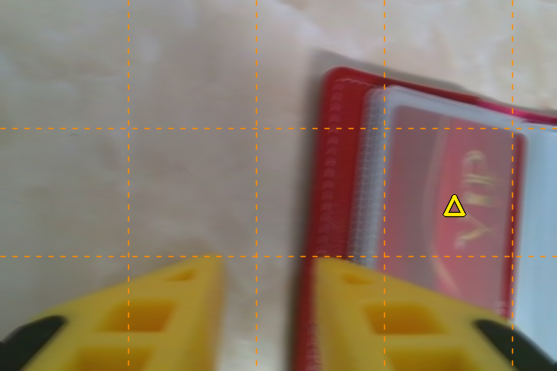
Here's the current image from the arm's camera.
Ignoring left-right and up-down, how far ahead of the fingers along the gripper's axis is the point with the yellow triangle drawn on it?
Approximately 31 millimetres.

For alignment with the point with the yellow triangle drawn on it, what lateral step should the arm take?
Best guess: 54 millimetres right.

